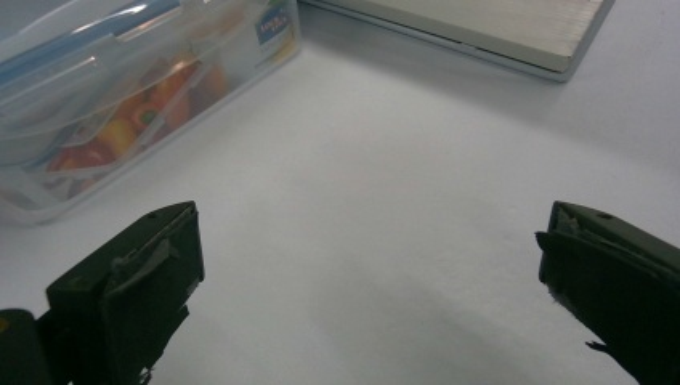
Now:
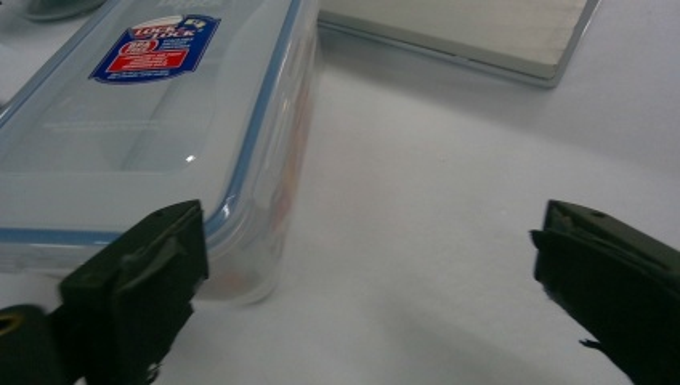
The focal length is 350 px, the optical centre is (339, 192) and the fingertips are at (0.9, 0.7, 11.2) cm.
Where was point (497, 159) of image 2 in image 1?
[504, 154]
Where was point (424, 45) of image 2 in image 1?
[425, 30]
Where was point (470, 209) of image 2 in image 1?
[475, 205]
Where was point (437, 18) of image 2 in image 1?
[440, 3]
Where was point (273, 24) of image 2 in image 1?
out of view
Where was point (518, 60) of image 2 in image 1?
[529, 50]
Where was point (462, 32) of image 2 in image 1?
[469, 19]
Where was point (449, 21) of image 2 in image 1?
[454, 7]
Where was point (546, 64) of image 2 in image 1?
[559, 56]
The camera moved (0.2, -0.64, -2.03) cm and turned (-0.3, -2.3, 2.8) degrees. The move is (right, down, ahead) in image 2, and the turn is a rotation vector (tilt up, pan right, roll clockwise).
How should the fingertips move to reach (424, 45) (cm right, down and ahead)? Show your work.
Same point in image 1: (425, 30)
Lens distortion: small
With the camera's turn undone = (425, 30) rotated by (0.3, 2.3, -2.8) degrees = (432, 22)
Shift in y = 22 - 45 = -23 px
Pixels from centre = 22 - 192 = -170 px
Depth = (focal length * move down - pixels from centre * move ahead) / shift = (350 * (-0.64) - (-170) * (-2.03)) / (-23) = (-224 - 345.1) / (-23) = -569.1 / (-23) = 24.7 cm
Right of the camera = (x - centre x) * depth / focal length = (424 - 339) * 24.7 / 350 = 6.0 cm
Down from the camera = (y - centre y) * depth / focal length = (45 - 192) * 24.7 / 350 = -10.4 cm
From the fingertips = (right, down, depth) - fingertips = (6.0, -10.4, 24.7) - (0.9, 0.7, 11.2) = (5.1, -11.1, 13.5) cm
Would the fingertips close on that exact spot? no
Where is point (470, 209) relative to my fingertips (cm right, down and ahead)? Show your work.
Same point in image 1: (475, 205)
Lens distortion: small
With the camera's turn undone = (475, 205) rotated by (0.3, 2.3, -2.8) degrees = (492, 196)
Shift in x = 492 - 470 = 22 px
Pixels from centre = 492 - 339 = 153 px
Depth = (focal length * move right - pixels from centre * move ahead) / shift = (350 * 0.2 - 153 * (-2.03)) / 22 = (70 - (-310.59)) / 22 = 380.59 / 22 = 17.3 cm
Right of the camera = (x - centre x) * depth / focal length = (470 - 339) * 17.3 / 350 = 6.5 cm
Down from the camera = (y - centre y) * depth / focal length = (209 - 192) * 17.3 / 350 = 0.8 cm
From the fingertips = (right, down, depth) - fingertips = (6.5, 0.8, 17.3) - (0.9, 0.7, 11.2) = (5.6, 0.1, 6.1) cm
Would the fingertips close on that exact spot? no
